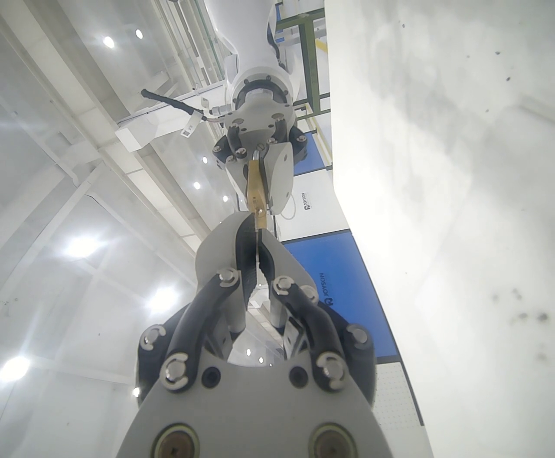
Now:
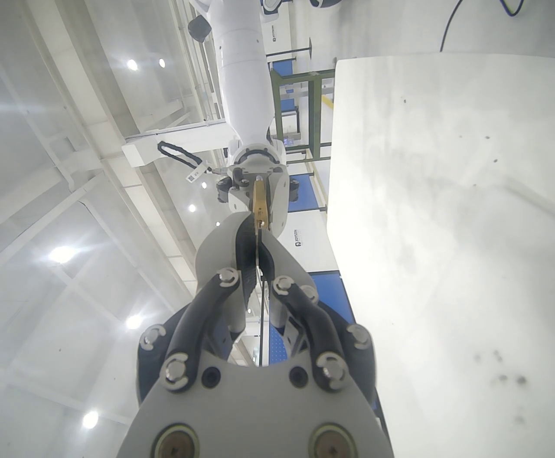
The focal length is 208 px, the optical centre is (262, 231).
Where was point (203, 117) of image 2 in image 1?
[191, 86]
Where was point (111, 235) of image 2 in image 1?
[124, 223]
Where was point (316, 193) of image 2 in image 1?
[321, 151]
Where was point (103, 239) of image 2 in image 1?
[118, 228]
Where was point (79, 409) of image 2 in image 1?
[126, 383]
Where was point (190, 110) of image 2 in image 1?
[177, 80]
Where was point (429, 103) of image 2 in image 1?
[431, 22]
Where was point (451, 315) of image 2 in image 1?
[467, 254]
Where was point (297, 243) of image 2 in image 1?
[306, 207]
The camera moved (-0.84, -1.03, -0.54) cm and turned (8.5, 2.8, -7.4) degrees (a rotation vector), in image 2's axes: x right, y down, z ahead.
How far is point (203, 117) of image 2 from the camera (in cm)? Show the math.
In image 1: (191, 86)
Lens distortion: small
Corrected for the turn = (191, 86) rotated by (-8.5, -2.8, 7.4) degrees = (202, 118)
Shift in x = 202 − 203 = -1 px, too small to triangulate
Estimated depth ≈ 511.1 cm
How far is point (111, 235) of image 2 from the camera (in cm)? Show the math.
In image 1: (124, 223)
Lens distortion: small
Corrected for the turn = (124, 223) rotated by (-8.5, -2.8, 7.4) degrees = (109, 235)
Shift in x = 109 − 111 = -2 px, too small to triangulate
Estimated depth ≈ 326.0 cm
